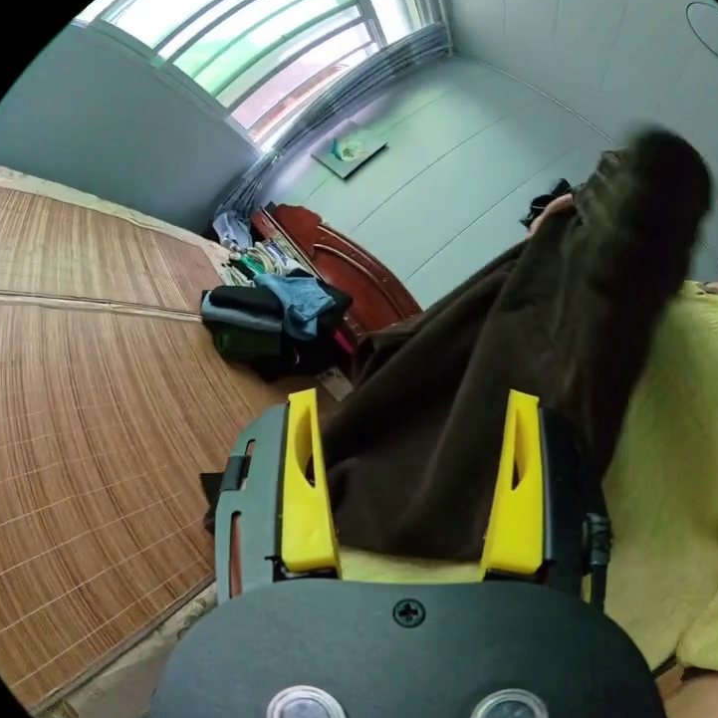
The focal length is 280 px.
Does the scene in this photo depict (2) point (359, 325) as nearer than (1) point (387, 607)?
No

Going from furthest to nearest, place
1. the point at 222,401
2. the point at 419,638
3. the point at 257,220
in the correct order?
the point at 257,220, the point at 222,401, the point at 419,638

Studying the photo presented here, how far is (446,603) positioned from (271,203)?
2511 millimetres

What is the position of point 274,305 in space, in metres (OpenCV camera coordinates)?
(-0.293, -0.186, 0.951)

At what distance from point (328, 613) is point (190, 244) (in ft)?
5.373

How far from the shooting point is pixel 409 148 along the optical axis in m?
1.692

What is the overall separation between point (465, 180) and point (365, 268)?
87.5 cm

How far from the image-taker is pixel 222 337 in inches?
34.66

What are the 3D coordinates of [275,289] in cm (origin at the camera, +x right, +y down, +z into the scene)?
(-30.4, -25.2, 99.3)

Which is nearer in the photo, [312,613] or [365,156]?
[312,613]

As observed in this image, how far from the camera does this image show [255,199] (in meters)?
2.079

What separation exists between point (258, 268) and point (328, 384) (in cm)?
64.8

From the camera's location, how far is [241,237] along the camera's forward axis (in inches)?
72.95

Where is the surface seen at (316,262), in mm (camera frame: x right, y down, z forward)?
(-280, -608, 1736)

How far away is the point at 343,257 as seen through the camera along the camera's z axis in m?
1.692

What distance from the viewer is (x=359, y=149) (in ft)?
6.013

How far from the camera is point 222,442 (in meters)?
0.647

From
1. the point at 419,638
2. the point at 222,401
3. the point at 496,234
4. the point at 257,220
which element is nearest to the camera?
the point at 419,638

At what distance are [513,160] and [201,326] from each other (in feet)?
6.477

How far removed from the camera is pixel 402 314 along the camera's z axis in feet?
4.970

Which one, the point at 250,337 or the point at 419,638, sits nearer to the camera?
the point at 419,638

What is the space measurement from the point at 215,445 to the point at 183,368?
24.5 cm

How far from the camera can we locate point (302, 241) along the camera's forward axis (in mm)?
1824
